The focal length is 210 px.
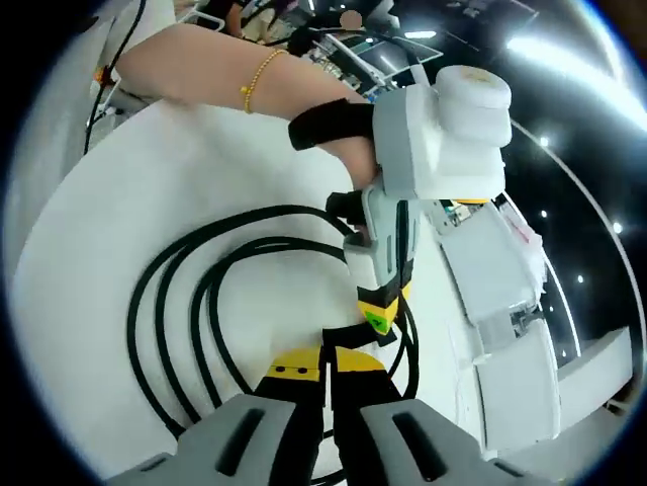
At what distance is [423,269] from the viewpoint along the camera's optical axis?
424 mm

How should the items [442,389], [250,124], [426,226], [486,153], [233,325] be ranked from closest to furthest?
[486,153] < [233,325] < [250,124] < [442,389] < [426,226]

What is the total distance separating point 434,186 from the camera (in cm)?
9.3

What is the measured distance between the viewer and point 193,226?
11.4 cm

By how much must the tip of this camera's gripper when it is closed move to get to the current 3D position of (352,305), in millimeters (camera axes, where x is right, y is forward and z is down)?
(5, 63, 1)

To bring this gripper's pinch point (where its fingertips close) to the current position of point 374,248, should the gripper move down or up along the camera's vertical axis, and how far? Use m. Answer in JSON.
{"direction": "up", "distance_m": 0.052}

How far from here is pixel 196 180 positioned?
0.423 feet

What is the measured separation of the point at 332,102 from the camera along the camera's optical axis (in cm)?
10.5

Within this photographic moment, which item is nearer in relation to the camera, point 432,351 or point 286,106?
point 286,106

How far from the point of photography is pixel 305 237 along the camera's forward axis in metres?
0.192

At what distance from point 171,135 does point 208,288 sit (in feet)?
0.439

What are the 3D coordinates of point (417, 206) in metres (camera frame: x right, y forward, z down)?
(0.067, 0.165, -0.030)

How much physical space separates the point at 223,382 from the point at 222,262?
71mm

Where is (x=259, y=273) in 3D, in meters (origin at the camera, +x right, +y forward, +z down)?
(-0.051, 0.137, 0.021)

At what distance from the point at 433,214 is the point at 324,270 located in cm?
293.9

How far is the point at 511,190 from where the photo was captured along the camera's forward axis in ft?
12.148

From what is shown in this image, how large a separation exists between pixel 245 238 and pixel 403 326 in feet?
0.489

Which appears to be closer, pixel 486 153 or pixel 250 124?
pixel 486 153

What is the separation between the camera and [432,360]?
0.845ft

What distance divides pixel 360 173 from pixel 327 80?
73mm

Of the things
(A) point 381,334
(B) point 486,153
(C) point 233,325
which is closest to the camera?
(B) point 486,153

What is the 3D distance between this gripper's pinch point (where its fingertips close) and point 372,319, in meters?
0.045

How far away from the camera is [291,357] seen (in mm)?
89

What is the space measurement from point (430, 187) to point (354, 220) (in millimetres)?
57

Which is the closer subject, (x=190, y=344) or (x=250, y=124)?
(x=190, y=344)

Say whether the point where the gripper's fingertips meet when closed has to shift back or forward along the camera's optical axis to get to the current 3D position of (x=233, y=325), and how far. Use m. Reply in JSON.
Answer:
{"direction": "back", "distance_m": 0.022}

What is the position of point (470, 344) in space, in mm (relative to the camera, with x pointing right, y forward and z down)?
(405, 494, 303)
